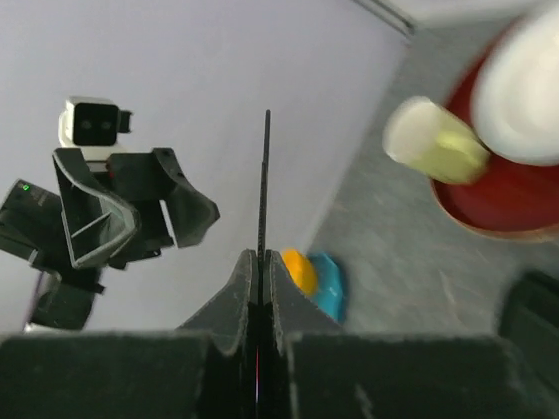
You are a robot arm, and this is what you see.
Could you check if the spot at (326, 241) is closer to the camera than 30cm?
No.
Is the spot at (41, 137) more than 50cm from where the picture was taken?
Yes.
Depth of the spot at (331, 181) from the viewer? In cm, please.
Roughly 85.3cm from the viewpoint.
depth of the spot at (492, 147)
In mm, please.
Estimated at 454mm.
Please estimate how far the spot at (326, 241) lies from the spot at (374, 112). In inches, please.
I get 10.9in.
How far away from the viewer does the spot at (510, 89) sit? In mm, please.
Looks like 483mm.
